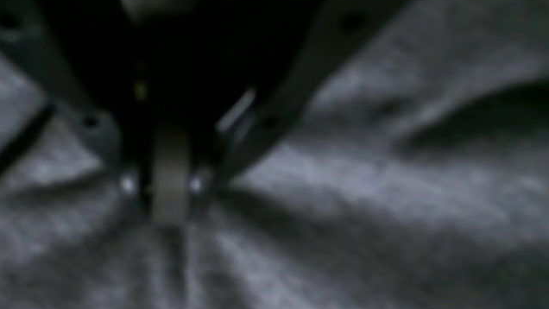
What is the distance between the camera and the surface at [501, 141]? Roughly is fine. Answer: The camera is 11 centimeters from the surface at [501, 141].
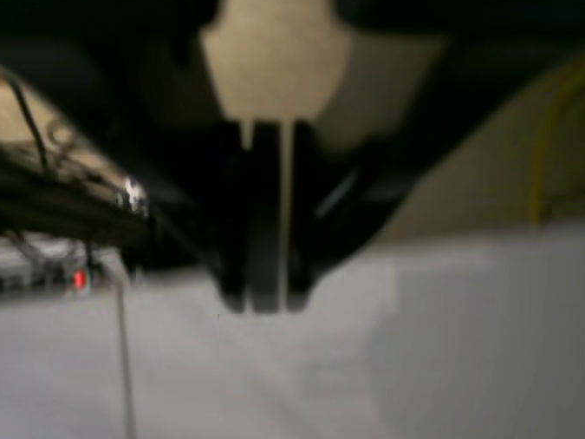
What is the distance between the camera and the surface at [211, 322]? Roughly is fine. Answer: The camera is 17 centimeters from the surface at [211, 322].
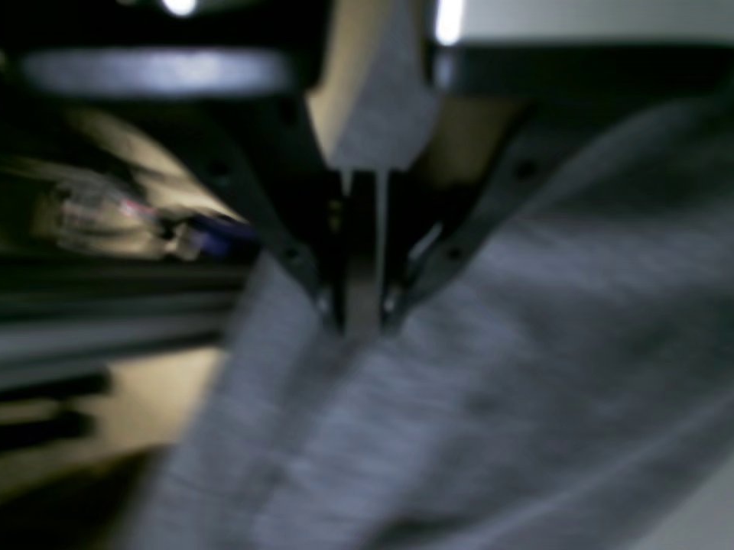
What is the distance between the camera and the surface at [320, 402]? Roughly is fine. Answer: The camera is 20 centimeters from the surface at [320, 402].
